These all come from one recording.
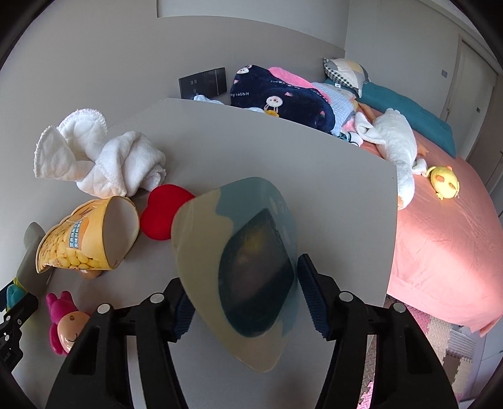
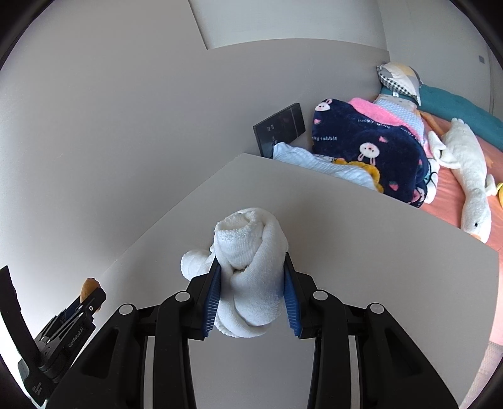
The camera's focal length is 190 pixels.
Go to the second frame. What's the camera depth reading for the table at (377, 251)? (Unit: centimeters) 16.3 centimetres.
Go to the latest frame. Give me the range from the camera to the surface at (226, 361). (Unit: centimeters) 13.2 centimetres.
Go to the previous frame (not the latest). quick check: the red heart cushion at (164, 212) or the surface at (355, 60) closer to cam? The red heart cushion at (164, 212).
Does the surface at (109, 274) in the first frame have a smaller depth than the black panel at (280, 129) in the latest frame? Yes.
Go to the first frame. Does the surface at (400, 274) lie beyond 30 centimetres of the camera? Yes.
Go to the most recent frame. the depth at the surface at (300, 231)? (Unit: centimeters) 20.9 centimetres.
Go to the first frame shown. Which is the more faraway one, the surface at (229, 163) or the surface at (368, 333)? The surface at (229, 163).
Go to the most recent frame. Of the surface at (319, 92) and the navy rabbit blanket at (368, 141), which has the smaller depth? The navy rabbit blanket at (368, 141).
